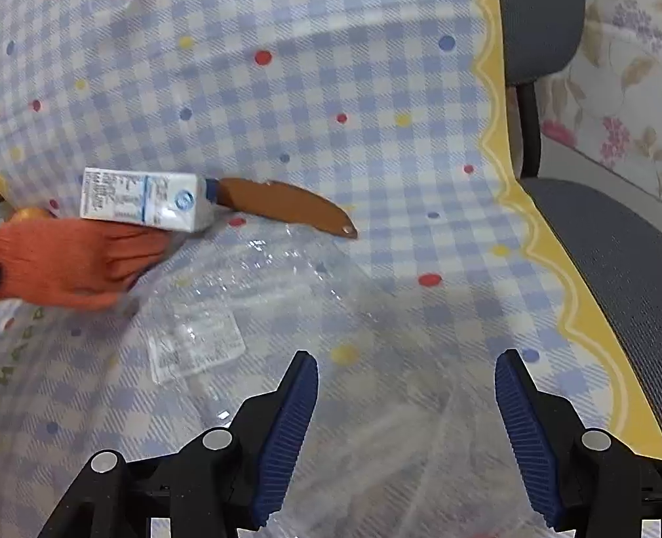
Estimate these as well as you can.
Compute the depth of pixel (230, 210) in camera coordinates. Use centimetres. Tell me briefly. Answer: The image puts pixel (230, 210) at a depth of 35.9 centimetres.
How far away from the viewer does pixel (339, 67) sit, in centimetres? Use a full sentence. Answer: From the viewpoint of this photo, pixel (339, 67) is 32.2 centimetres away.
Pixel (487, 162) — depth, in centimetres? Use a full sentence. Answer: From where the picture was taken, pixel (487, 162) is about 34.6 centimetres away.
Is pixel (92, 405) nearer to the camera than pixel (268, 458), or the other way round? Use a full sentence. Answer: In the comparison between pixel (268, 458) and pixel (92, 405), the closer to the camera is pixel (268, 458).
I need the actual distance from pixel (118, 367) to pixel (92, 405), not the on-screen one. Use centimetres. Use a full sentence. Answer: Measured point to point, pixel (118, 367) and pixel (92, 405) are 3.1 centimetres apart.
